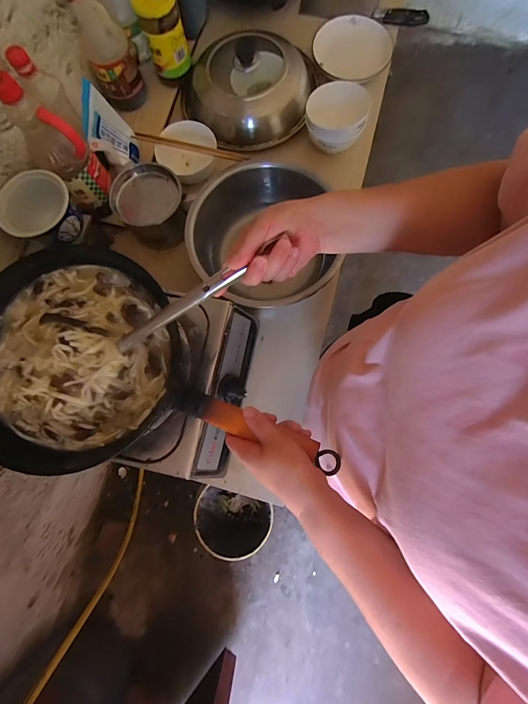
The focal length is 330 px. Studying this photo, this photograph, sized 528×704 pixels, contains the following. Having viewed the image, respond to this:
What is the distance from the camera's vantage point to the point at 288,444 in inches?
13.59

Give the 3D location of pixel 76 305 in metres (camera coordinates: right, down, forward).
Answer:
(-0.274, -0.068, 0.485)

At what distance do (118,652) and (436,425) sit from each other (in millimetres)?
1529

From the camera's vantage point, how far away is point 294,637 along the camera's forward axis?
116.3 centimetres

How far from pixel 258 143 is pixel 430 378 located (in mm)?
726

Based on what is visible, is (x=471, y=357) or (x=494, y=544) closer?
(x=494, y=544)

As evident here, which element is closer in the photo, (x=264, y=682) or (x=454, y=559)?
(x=454, y=559)

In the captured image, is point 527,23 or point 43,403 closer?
point 43,403

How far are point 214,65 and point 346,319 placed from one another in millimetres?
946

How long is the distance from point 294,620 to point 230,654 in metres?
0.244

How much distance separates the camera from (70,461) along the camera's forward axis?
43.1 centimetres

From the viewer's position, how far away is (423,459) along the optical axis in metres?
0.226

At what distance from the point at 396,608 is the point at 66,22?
1.020m

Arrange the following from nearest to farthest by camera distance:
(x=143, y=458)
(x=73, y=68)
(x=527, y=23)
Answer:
(x=143, y=458) < (x=73, y=68) < (x=527, y=23)

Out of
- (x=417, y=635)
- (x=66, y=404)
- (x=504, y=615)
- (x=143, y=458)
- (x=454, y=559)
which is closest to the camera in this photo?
(x=504, y=615)

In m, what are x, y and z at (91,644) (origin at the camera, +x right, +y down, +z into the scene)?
(-0.593, 1.007, 1.139)

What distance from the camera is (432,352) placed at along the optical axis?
0.237 metres

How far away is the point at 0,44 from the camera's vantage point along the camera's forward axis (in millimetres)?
515

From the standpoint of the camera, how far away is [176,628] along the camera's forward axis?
1183mm

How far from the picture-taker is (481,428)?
19.9 centimetres

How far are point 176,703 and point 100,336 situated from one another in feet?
4.665

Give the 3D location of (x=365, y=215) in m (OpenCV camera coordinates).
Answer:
(0.107, -0.144, 0.348)

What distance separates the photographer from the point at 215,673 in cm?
110.0
